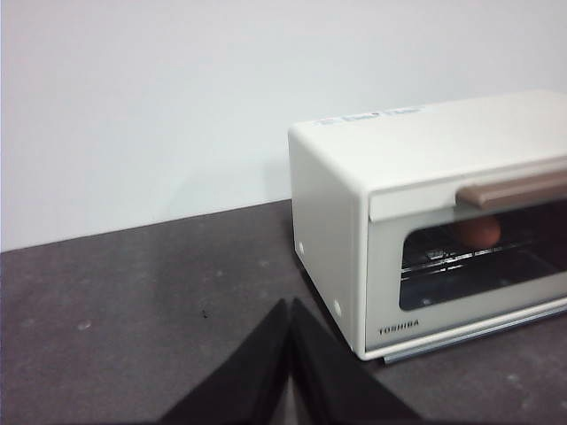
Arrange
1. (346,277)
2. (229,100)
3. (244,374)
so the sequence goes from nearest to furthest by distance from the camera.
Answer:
(244,374) → (346,277) → (229,100)

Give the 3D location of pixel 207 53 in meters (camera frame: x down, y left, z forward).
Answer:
(-0.245, 0.127, 0.620)

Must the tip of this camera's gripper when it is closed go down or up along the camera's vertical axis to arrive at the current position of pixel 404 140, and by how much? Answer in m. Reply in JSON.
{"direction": "up", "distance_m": 0.100}

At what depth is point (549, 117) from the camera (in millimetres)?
428

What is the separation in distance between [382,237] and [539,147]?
0.532ft

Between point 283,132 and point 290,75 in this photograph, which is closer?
point 290,75

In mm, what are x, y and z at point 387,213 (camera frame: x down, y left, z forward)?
(1, -76, 312)

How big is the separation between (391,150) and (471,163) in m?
0.071

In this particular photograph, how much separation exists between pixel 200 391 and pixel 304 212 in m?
0.397

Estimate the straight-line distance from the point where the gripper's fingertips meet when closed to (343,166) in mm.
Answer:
231

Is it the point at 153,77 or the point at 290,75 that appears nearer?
the point at 153,77

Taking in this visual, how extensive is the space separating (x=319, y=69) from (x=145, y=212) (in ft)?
1.274

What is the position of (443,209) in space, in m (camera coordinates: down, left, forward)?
(-0.003, -0.124, 0.328)

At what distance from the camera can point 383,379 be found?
0.392m

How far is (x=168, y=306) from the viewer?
513 mm

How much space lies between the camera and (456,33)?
707mm

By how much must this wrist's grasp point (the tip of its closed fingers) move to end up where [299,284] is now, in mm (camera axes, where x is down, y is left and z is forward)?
(66, -12, 414)

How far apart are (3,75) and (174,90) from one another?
232 millimetres

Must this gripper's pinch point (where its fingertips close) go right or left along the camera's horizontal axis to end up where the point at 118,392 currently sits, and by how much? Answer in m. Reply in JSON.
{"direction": "left", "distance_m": 0.170}

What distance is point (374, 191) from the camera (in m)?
0.302

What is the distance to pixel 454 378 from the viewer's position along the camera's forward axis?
0.389 metres

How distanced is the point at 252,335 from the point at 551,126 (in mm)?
419

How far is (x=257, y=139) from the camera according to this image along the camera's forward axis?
0.706m

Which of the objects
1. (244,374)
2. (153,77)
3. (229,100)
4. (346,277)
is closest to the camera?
(244,374)

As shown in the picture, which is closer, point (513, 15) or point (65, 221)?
point (65, 221)

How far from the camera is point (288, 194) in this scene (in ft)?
2.540

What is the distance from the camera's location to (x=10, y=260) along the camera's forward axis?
0.638 metres
